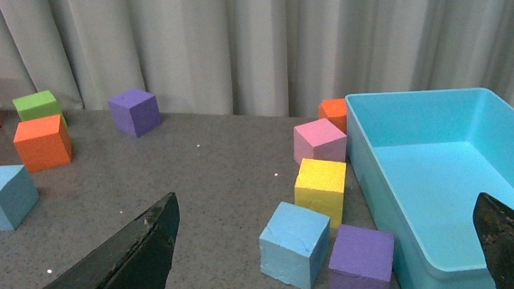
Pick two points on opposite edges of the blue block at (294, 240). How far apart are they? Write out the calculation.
True size ≈ 8.0 cm
Edges: (281, 280), (306, 209)
Size in pixels = √((306 − 281)² + (280 − 209)²) = 75 px
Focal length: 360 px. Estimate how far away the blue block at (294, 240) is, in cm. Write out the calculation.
Distance = focal length × true size ÷ size in pixels = 360 × 8.0 ÷ 75 = 38.4 cm
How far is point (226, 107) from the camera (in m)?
0.724
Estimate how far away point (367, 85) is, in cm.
73.8
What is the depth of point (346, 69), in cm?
69.0
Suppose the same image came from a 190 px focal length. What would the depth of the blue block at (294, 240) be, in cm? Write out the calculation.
Distance = focal length × true size ÷ size in pixels = 190 × 8.0 ÷ 75 = 20.3 cm
